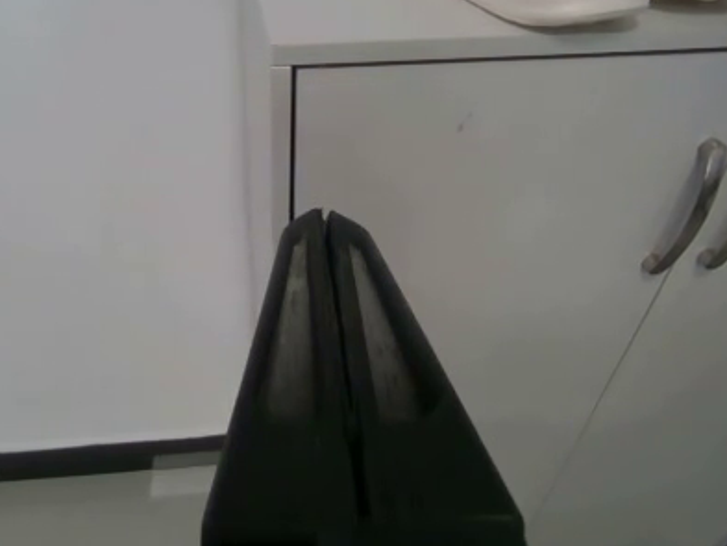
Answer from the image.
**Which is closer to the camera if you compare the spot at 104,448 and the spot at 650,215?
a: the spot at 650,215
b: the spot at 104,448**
a

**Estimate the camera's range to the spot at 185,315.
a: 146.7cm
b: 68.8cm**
b

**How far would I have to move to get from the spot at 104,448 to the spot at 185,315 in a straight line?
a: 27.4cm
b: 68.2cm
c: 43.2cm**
a

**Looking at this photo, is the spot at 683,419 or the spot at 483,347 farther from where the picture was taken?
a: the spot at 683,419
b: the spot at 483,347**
a

